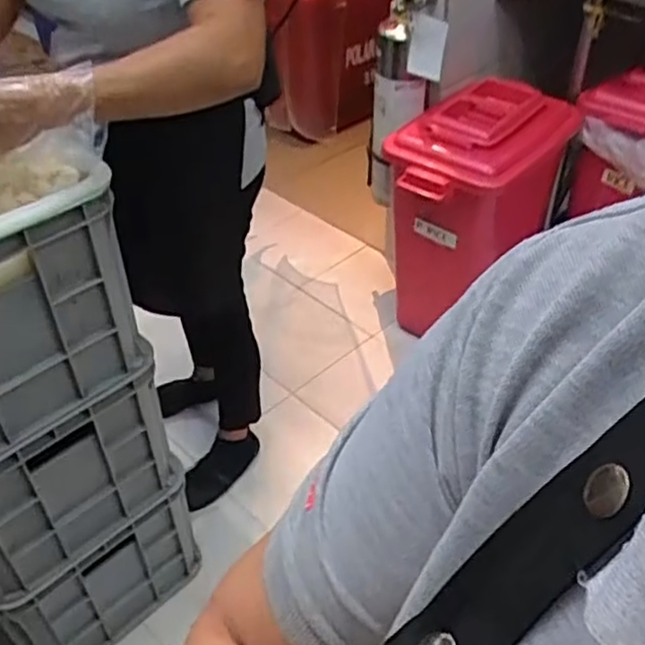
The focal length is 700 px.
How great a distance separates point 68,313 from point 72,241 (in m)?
0.107

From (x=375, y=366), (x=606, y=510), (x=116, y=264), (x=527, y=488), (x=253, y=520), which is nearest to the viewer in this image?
(x=606, y=510)

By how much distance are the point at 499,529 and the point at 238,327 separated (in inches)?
45.50

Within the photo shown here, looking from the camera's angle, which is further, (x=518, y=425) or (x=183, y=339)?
(x=183, y=339)

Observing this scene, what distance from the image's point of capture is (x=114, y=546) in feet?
3.960

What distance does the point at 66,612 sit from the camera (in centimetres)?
122.9

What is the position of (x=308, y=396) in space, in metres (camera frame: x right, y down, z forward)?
(-0.036, 0.194, 1.827)

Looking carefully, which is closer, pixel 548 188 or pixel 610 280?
pixel 610 280

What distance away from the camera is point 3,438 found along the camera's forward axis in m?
0.923

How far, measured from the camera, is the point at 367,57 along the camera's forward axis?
2.754 m

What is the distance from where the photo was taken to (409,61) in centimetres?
154.8

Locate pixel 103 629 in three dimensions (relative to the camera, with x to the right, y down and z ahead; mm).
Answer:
(-410, 575, 1309)

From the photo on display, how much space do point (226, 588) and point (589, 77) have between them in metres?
1.650

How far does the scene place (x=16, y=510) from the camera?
39.82 inches

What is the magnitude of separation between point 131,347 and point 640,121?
4.204 ft

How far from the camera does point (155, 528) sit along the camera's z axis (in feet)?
4.192

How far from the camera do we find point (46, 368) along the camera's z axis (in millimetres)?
918

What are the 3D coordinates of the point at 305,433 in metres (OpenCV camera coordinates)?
(-0.041, 0.275, 1.735)

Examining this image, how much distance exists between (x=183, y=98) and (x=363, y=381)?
46.05 inches

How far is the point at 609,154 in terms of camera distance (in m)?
1.689

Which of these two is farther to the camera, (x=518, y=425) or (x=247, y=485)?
(x=247, y=485)

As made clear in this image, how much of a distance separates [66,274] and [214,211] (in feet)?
1.028

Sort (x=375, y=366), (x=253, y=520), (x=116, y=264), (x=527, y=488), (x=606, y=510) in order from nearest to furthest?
(x=606, y=510) < (x=527, y=488) < (x=116, y=264) < (x=253, y=520) < (x=375, y=366)
